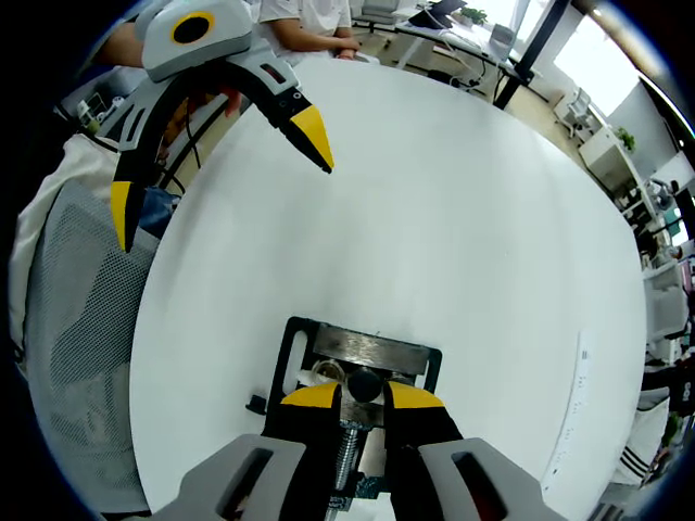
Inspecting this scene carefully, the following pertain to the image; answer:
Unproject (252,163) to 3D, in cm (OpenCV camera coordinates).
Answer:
(-12.4, -13.1, 22.8)

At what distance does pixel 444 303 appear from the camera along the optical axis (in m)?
0.21

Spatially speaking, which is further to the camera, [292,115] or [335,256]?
[335,256]

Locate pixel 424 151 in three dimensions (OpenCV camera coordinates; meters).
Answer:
(0.086, -0.158, 0.256)

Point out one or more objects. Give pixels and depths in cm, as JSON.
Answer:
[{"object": "dark rubber stopper", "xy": [364, 383], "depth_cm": 11.7}, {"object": "vise", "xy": [364, 351], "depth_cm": 14.7}]

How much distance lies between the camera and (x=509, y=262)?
226mm

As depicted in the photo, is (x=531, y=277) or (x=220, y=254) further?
(x=531, y=277)

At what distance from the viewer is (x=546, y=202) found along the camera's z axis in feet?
0.88

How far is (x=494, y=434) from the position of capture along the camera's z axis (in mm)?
173

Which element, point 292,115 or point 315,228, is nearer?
point 292,115

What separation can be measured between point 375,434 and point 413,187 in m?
0.24

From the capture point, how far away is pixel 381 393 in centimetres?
12.2

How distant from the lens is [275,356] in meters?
0.18

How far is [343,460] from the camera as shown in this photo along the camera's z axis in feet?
0.42

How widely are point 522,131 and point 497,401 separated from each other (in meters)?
0.50

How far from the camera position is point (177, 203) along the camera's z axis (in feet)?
0.87

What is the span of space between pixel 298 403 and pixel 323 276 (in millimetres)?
132

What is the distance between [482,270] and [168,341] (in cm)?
33.7
